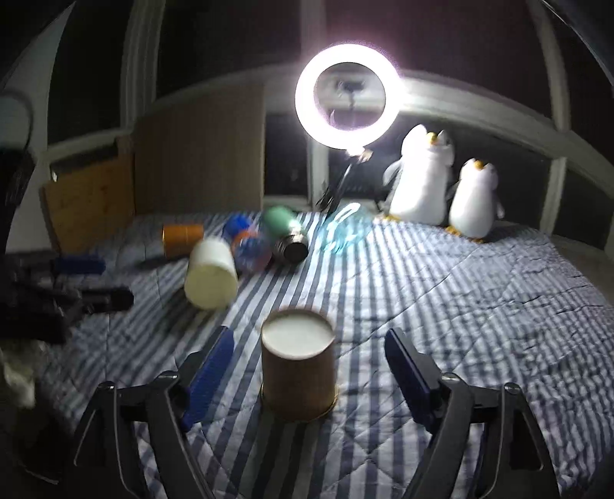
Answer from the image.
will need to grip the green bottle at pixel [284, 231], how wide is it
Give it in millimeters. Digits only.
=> 63
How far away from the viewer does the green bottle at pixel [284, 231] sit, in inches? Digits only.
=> 16
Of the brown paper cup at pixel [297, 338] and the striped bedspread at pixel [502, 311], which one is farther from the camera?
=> striped bedspread
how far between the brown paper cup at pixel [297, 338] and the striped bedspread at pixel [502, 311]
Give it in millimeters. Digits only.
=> 338
